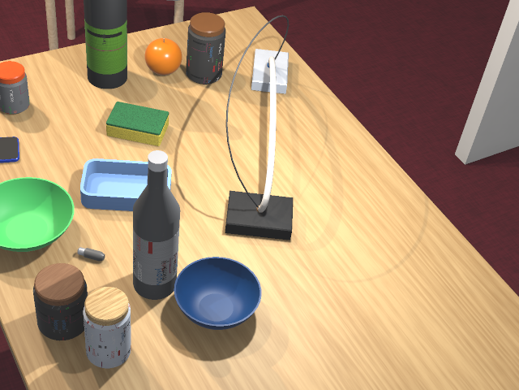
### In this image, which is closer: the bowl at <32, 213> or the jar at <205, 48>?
the bowl

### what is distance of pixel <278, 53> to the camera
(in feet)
6.2 ft

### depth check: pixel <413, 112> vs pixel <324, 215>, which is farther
pixel <413, 112>

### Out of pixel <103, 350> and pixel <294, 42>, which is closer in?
pixel <103, 350>

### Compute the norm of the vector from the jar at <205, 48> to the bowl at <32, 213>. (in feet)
1.7 ft

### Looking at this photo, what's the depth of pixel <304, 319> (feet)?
4.8 ft

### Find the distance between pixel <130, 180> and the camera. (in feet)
5.4 ft

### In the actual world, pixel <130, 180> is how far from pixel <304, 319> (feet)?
1.5 ft

